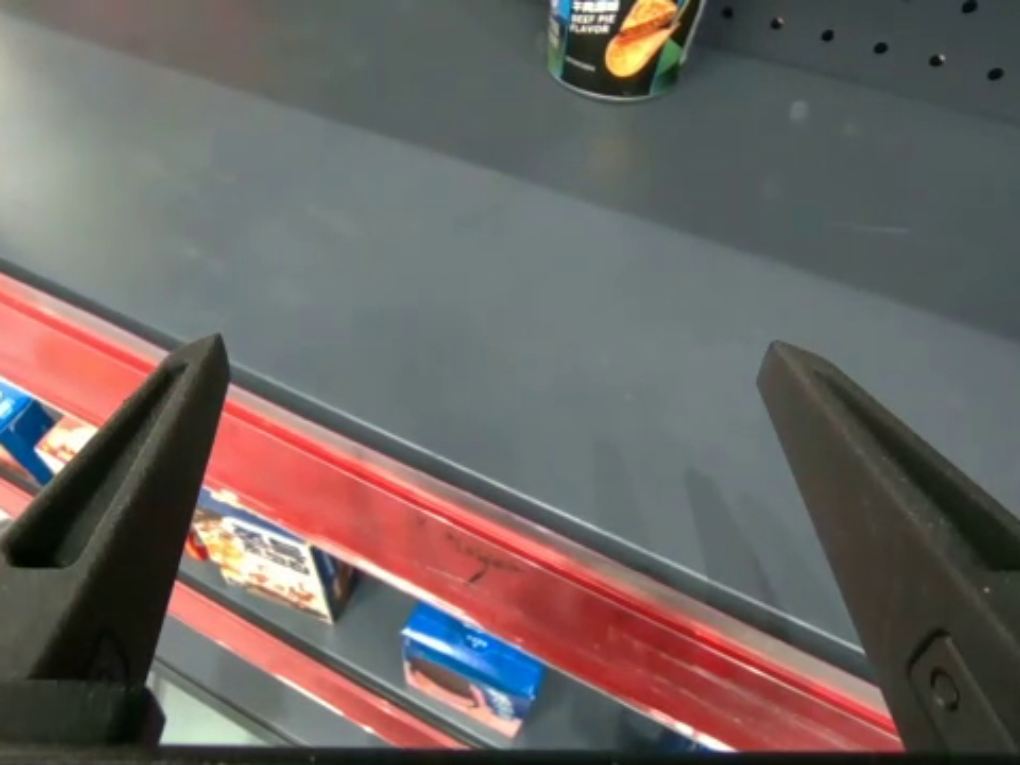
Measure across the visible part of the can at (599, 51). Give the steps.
Actual size ≈ 5.4 cm
Edges: (549, 51), (687, 51)
Apparent size = 687 - 549 = 138 px
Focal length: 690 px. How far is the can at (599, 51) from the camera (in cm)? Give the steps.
Depth = focal length * actual size / apparent size = 690 * 5.4 / 138 = 27.0 cm
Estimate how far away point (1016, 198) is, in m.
0.252
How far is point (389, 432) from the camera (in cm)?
18.2
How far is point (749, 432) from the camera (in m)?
0.187
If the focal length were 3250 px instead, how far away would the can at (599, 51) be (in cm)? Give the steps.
Depth = focal length * actual size / apparent size = 3250 * 5.4 / 138 = 127.2 cm
